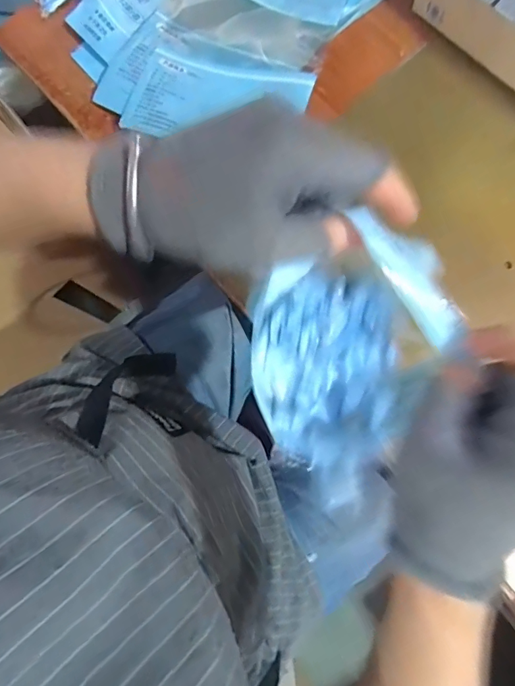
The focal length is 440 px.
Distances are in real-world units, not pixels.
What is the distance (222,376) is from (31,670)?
351mm

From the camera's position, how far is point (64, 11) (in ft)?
1.724

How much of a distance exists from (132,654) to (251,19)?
610 millimetres

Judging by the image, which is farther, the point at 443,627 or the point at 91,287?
the point at 91,287

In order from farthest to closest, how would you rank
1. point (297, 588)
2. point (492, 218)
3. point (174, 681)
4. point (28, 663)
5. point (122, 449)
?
point (492, 218) > point (297, 588) > point (122, 449) > point (174, 681) > point (28, 663)

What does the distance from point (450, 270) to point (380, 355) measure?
1.522 feet

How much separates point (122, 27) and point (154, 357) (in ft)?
1.339

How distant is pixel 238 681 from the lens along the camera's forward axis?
232 mm

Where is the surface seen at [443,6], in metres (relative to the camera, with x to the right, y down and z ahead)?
(0.227, -0.411, 0.496)

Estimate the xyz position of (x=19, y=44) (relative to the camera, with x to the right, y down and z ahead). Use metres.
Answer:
(-0.286, -0.361, 0.515)

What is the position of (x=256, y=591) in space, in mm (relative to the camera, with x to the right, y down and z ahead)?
(0, 205, 380)

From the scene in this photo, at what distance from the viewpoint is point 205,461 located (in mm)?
426

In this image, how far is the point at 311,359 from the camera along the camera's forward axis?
242 mm

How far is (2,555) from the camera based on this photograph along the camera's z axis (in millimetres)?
187

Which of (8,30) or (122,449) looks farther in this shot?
(8,30)

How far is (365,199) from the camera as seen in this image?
0.193m

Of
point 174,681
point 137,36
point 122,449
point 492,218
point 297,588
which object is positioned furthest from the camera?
point 492,218

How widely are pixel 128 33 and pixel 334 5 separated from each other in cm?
25.7

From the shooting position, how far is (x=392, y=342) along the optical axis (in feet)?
0.756

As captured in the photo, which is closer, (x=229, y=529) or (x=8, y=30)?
(x=229, y=529)

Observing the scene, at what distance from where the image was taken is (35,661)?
18.0cm

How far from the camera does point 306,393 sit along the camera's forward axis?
24.4 cm

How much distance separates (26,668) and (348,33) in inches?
25.52
